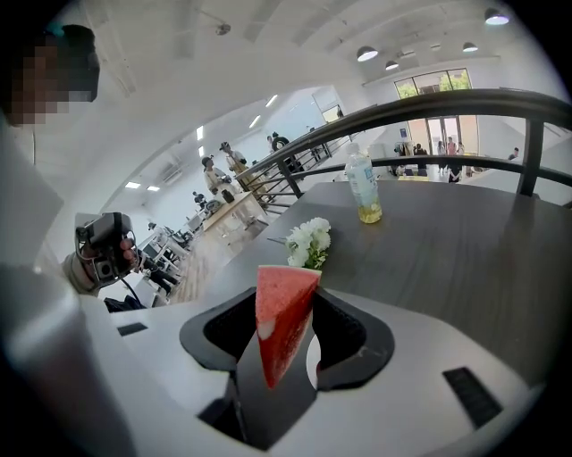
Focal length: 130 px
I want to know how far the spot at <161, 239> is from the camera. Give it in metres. 3.72 m
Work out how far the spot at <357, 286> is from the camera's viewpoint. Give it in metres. 0.25 m
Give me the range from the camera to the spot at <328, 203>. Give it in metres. 0.54 m
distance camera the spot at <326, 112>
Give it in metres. 3.88 m
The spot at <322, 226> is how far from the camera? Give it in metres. 0.38 m
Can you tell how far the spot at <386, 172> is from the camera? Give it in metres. 5.25 m
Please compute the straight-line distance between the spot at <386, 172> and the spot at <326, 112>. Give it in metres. 3.86 m
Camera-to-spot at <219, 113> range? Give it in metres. 1.86 m
